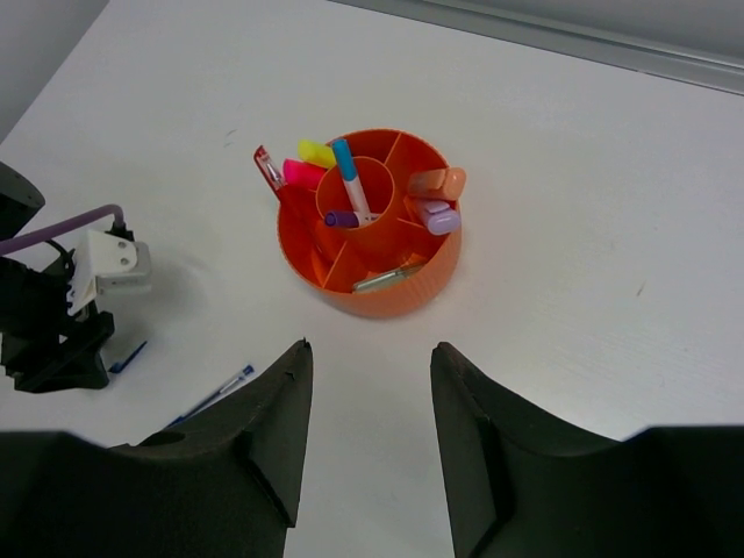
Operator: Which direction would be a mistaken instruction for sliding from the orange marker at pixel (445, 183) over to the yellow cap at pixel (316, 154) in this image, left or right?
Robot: Right.
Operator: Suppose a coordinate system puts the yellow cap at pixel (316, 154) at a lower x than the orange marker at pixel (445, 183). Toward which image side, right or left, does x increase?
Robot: Right.
